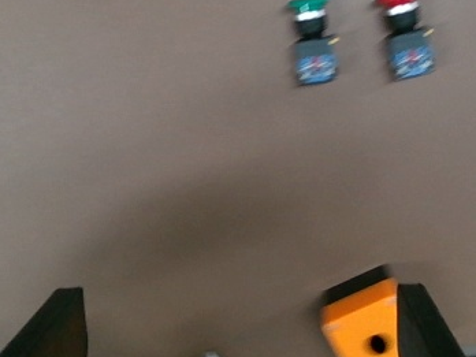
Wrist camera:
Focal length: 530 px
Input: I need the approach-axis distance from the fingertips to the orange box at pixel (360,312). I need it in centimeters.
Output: Estimated 29.9 centimeters.
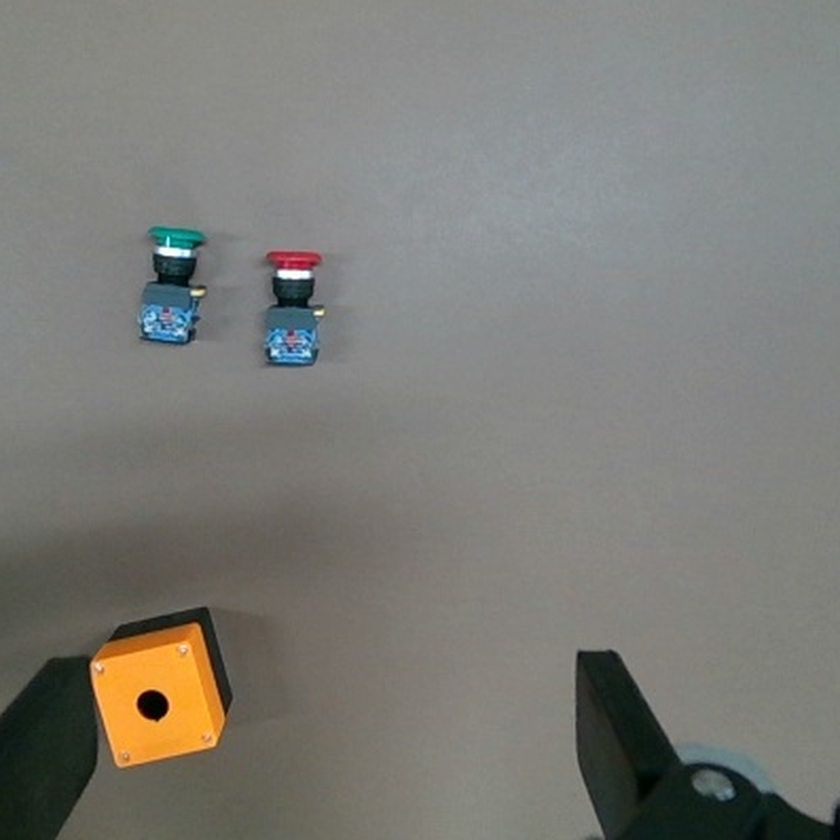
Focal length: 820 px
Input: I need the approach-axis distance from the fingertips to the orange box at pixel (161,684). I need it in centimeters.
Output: Estimated 36.9 centimeters.
